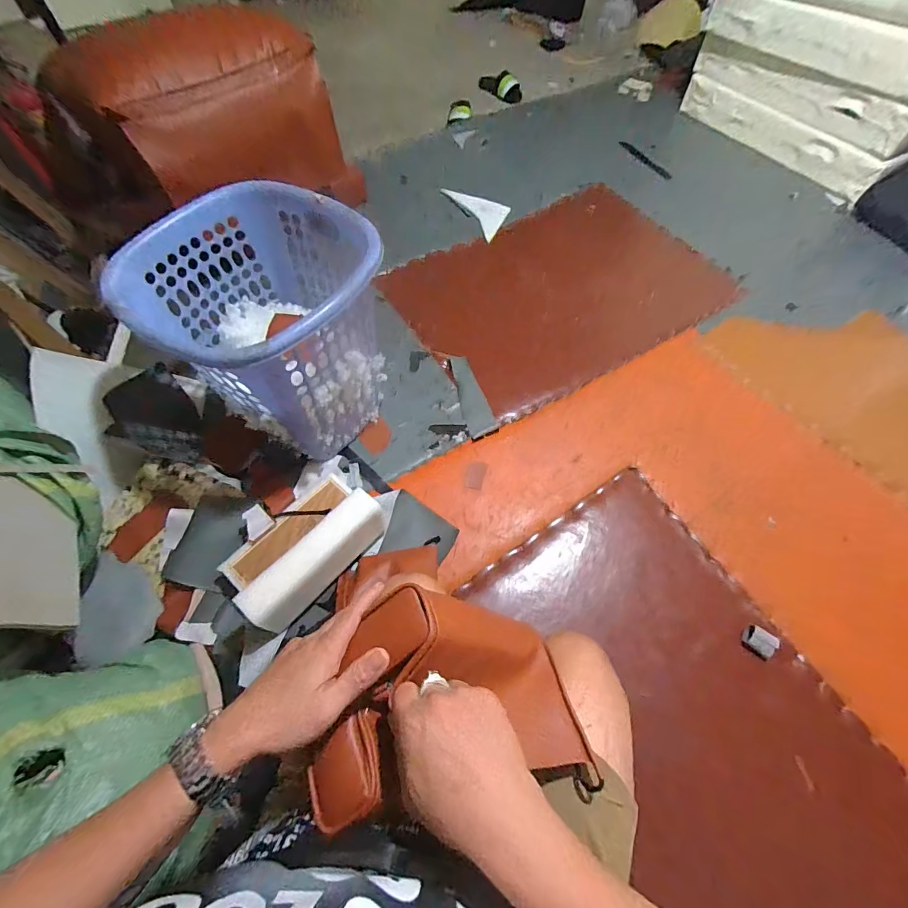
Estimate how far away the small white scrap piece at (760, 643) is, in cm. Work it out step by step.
Edge pixels: (743, 632), (776, 653)
Real span ≈ 7.5 cm
Apparent span = √((776 − 743)² + (653 − 632)²) = 39 px
Focal length ≈ 410 px
Depth = focal length × real span / apparent span = 410 × 7.5 / 39 = 78.8 cm
